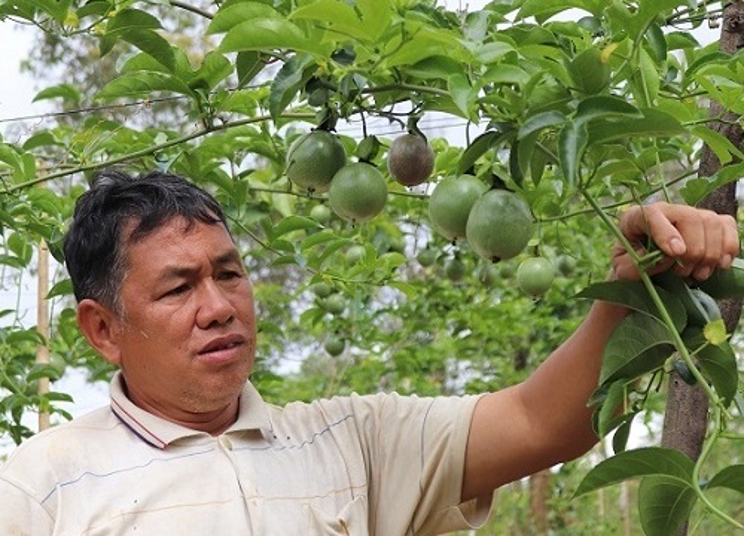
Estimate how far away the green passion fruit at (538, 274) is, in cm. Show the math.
Endpoints: (515, 275), (555, 274)
Physical span ~ 7.2 cm
Apparent span = sqrt((555 - 515)**2 + (275 - 274)**2) = 40 px
Focal length ~ 1290 px
Distance = focal length * physical span / apparent span = 1290 * 7.2 / 40 = 232.2 cm
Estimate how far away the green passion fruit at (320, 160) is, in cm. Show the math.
Endpoints: (318, 129), (318, 192)
Physical span ~ 7.6 cm
Apparent span = 192 - 129 = 63 px
Distance = focal length * physical span / apparent span = 1290 * 7.6 / 63 = 155.6 cm
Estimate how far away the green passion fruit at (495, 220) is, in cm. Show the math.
Endpoints: (498, 188), (498, 261)
Physical span ~ 7.7 cm
Apparent span = 261 - 188 = 73 px
Distance = focal length * physical span / apparent span = 1290 * 7.7 / 73 = 136.1 cm
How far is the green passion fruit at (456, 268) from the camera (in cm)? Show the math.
Endpoints: (455, 258), (455, 281)
Physical span ~ 6.1 cm
Apparent span = 281 - 258 = 23 px
Distance = focal length * physical span / apparent span = 1290 * 6.1 / 23 = 342.1 cm
